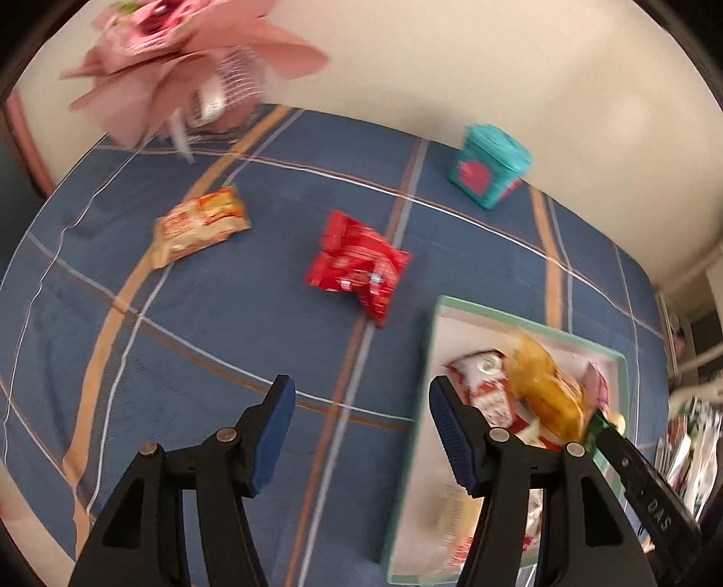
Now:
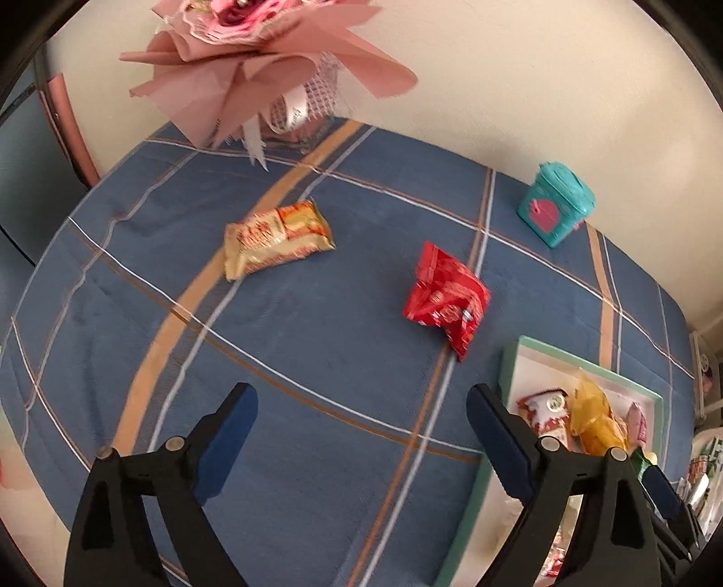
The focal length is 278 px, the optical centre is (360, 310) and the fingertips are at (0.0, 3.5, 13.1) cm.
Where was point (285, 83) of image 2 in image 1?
[198, 80]
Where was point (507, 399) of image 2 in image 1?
[430, 362]
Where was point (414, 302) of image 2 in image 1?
[319, 270]
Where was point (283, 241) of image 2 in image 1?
[202, 226]
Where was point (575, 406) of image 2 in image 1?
[515, 367]
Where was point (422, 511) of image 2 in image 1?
[352, 482]
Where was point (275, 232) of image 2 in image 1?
[194, 219]
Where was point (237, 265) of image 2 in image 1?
[161, 255]
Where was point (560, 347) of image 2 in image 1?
[495, 307]
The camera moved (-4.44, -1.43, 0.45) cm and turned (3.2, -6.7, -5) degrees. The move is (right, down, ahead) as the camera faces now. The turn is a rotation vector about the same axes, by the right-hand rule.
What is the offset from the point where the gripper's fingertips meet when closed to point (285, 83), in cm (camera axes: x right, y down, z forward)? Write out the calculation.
Match in image 1: (198, 80)
Lens distortion: too large to triangulate
Estimated depth ~ 16.7 cm
Right of the camera ~ -6.2 cm
Down from the camera ~ -18.9 cm
Offset = (right, down, depth) - fingertips = (-6.2, -18.9, 16.7) - (0.0, 3.5, 13.1) = (-6.2, -22.4, 3.6) cm
Between the fingers? no
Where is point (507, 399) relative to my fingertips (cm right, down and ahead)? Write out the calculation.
Match in image 1: (430, 362)
Lens distortion: too large to triangulate
Estimated depth ~ 18.5 cm
Right of the camera ~ 11.4 cm
Down from the camera ~ 6.9 cm
Offset = (right, down, depth) - fingertips = (11.4, 6.9, 18.5) - (0.0, 3.5, 13.1) = (11.4, 3.4, 5.4) cm
Between the fingers? no
